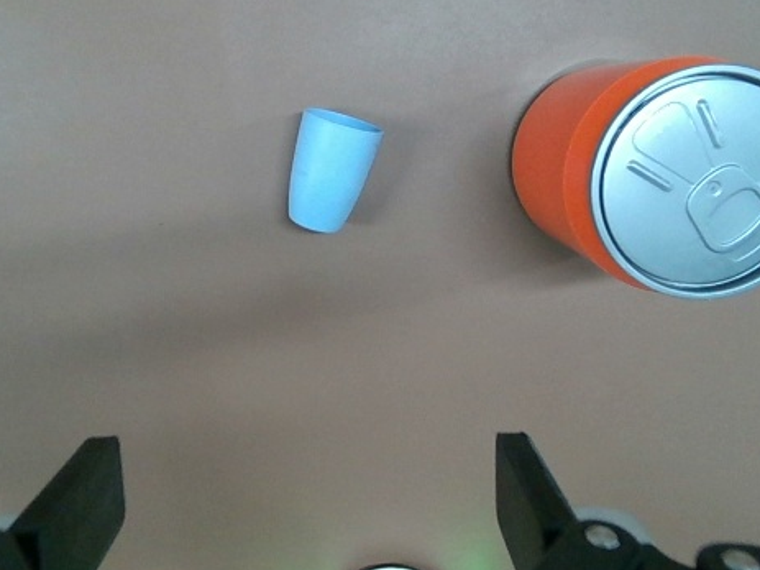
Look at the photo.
Question: Looking from the camera, where would a wedge on the small light-blue tapered plastic cup located at <335, 153> stop it from drifting sideways into the grey lid located at <711, 173>, right or left?
Answer: right

Question: A vertical partition drawn in the image halfway between the small light-blue tapered plastic cup located at <335, 153> and the grey lid located at <711, 173> splits the picture in two. Which part holds the small light-blue tapered plastic cup located at <335, 153>: left or right?
Answer: left

